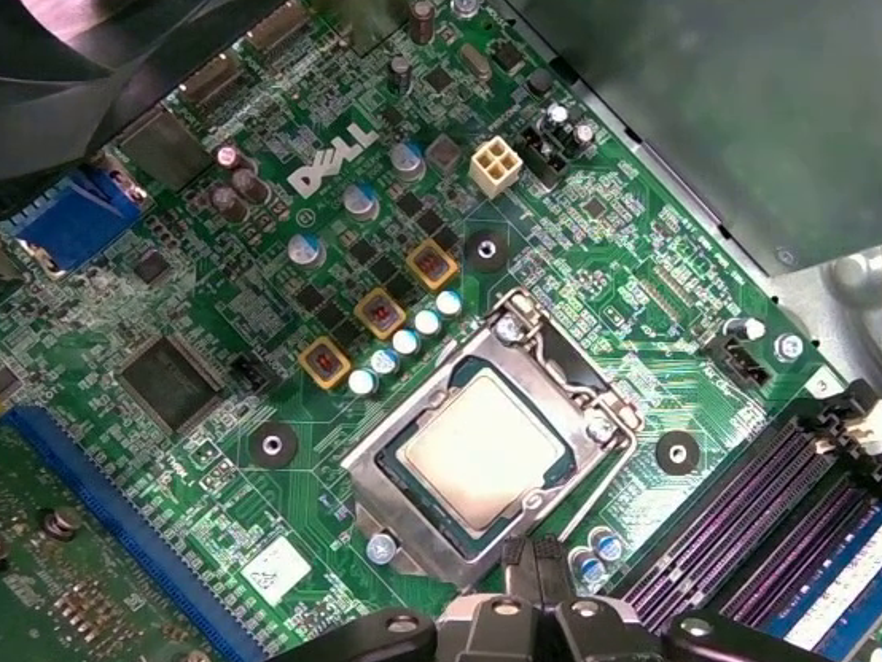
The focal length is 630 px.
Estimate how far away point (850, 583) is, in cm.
15.0
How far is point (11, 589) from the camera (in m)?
0.108
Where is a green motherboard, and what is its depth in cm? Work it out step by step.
Position in the image: (199, 290)
Opposite edges: (164, 538), (620, 136)
Size in pixels = sqrt((620 - 164)^2 + (538 - 136)^2) = 608 px
Real size ≈ 16.1 cm
Depth = focal length * real size / size in pixels = 630 * 16.1 / 608 = 16.7 cm
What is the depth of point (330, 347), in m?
0.157
